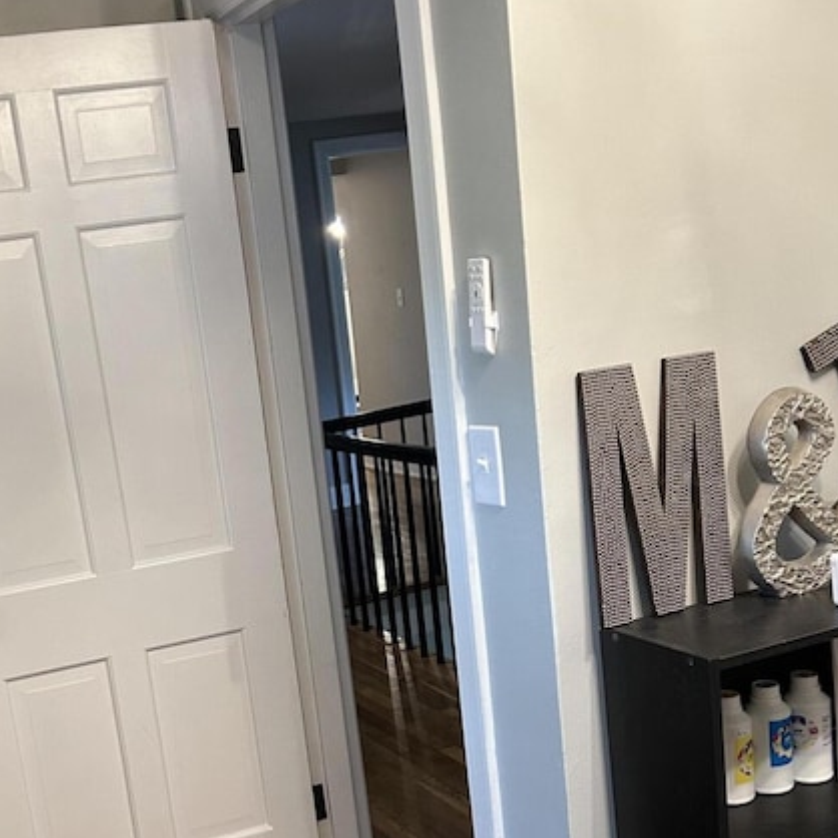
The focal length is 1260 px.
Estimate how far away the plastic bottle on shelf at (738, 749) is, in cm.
195.6
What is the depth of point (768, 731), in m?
1.988
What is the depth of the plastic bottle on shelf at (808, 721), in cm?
201.8
